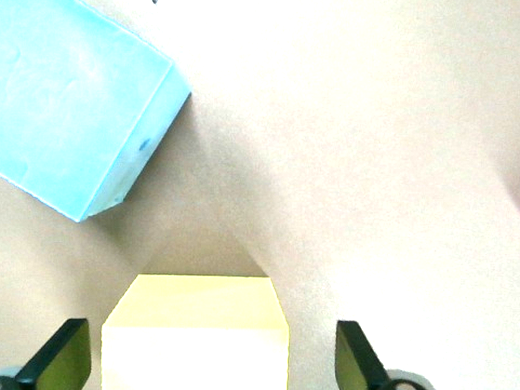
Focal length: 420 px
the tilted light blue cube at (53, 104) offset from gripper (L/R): left: 48 mm
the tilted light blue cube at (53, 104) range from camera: 132 mm
